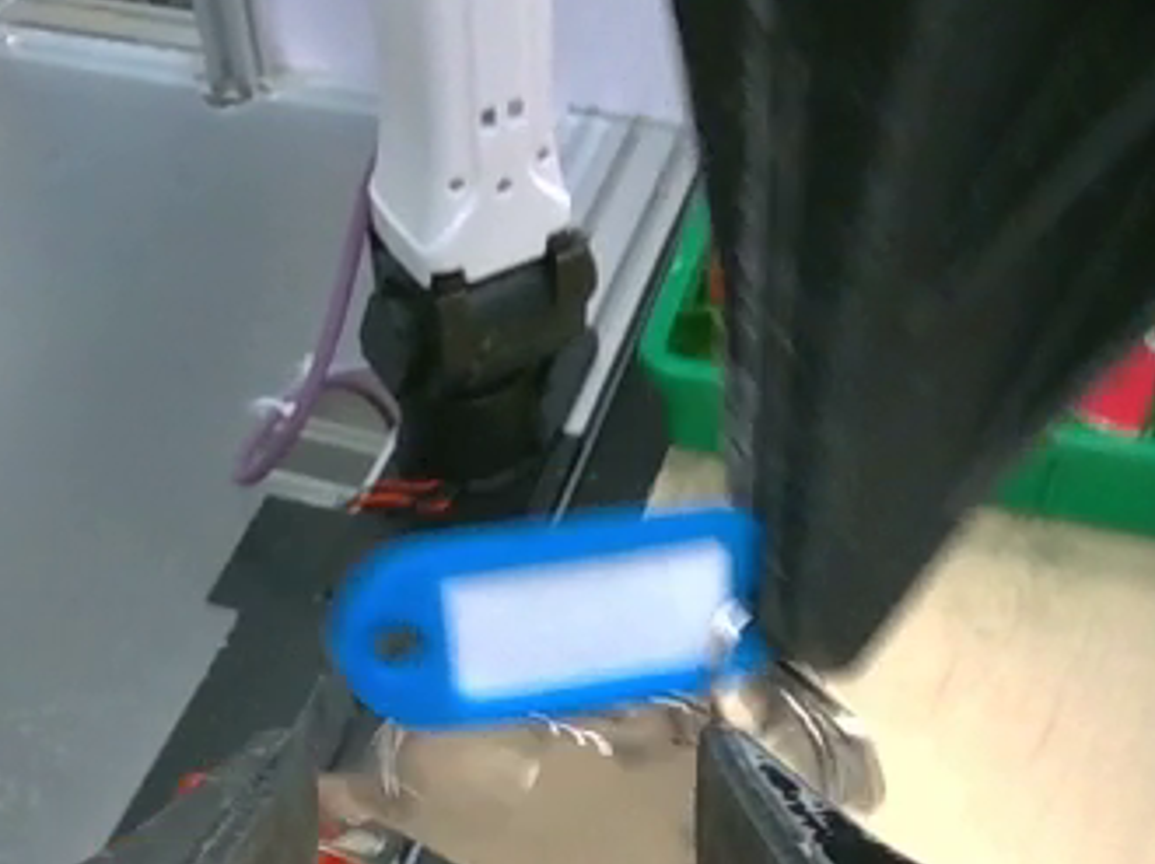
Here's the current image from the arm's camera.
How long is the blue plastic key tag, measured along its longest visible side?
Answer:
4.4 centimeters
